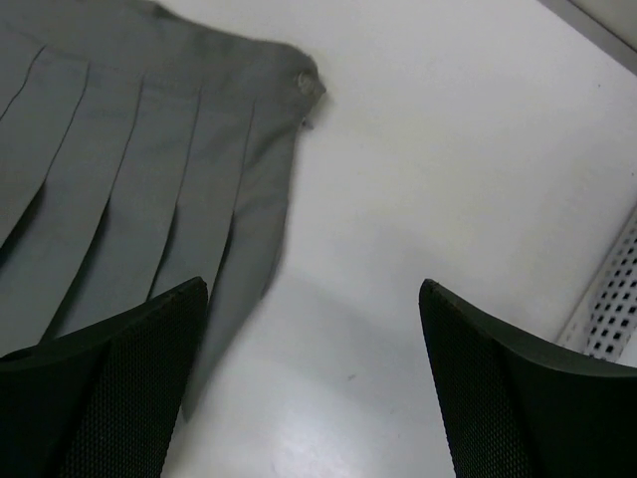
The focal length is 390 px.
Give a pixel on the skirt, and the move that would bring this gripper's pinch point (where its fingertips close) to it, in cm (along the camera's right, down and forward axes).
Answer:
(129,179), offset (-14.2, -6.1, 14.1)

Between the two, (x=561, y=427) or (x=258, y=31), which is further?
(x=258, y=31)

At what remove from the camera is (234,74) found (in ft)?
0.908

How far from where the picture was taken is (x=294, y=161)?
0.308 m

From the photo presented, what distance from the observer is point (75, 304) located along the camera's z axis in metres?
0.282

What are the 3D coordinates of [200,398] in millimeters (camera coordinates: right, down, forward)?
(-98, 126, 301)

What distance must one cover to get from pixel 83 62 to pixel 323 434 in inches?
13.49

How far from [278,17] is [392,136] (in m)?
0.129

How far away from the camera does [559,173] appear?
1.105ft

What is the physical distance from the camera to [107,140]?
0.946 feet

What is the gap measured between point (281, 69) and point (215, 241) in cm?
13.5

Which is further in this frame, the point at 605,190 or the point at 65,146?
the point at 605,190

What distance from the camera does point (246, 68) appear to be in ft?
0.901

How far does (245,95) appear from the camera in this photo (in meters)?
0.281

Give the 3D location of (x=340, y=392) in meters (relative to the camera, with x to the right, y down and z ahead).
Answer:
(0.011, 0.128, 0.319)

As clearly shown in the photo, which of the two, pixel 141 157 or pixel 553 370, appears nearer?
pixel 553 370

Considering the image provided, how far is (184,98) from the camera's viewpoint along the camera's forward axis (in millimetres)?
292

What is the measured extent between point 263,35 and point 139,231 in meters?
0.177
